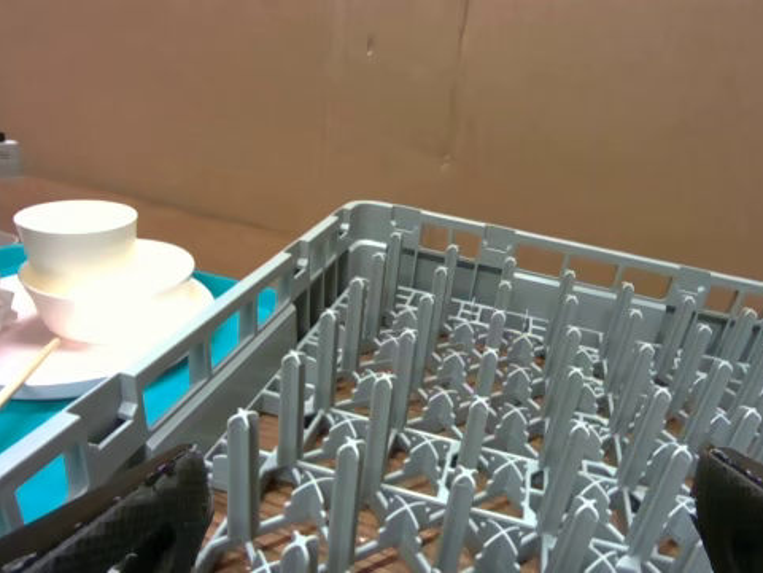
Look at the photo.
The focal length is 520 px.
Panning which way, right or left, would carry the white bowl seen at (77,233) out of view before it ever reaches the centre? Answer: right
Turning the image 90 degrees clockwise, in which half would the white bowl seen at (77,233) land, bottom or top? Answer: top
If this image were displayed mirrored, would the part of the round white plate seen at (80,365) show up on the right or left half? Answer: right
